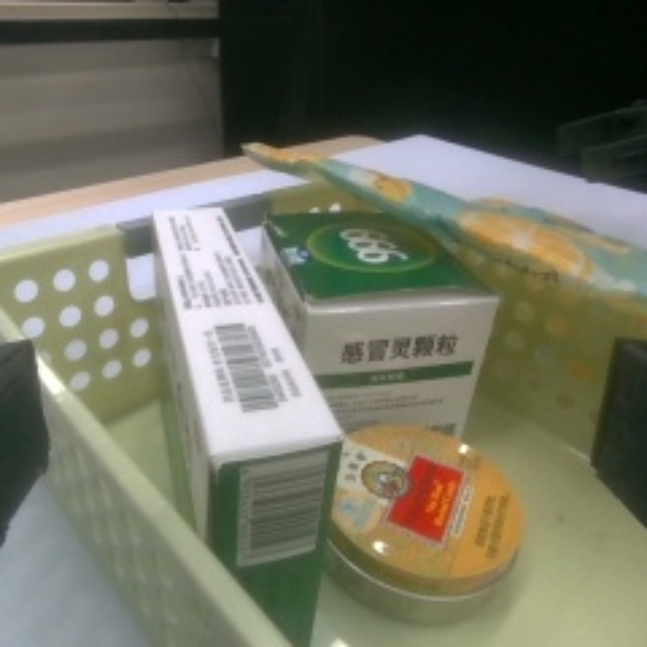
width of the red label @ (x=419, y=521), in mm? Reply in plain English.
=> The true width of the red label @ (x=419, y=521) is 17 mm.
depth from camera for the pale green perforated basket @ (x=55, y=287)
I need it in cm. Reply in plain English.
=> The pale green perforated basket @ (x=55, y=287) has a depth from the camera of 22.8 cm.
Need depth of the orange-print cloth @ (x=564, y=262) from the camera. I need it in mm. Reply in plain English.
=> The orange-print cloth @ (x=564, y=262) is at a depth of 204 mm.
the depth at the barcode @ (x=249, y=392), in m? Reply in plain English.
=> The range from the camera to the barcode @ (x=249, y=392) is 0.134 m.
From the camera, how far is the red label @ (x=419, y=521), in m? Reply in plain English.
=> The red label @ (x=419, y=521) appears at a camera distance of 0.194 m.
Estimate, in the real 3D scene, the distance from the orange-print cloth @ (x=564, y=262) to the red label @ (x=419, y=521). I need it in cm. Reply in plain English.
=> The distance from the orange-print cloth @ (x=564, y=262) to the red label @ (x=419, y=521) is 10.3 cm.
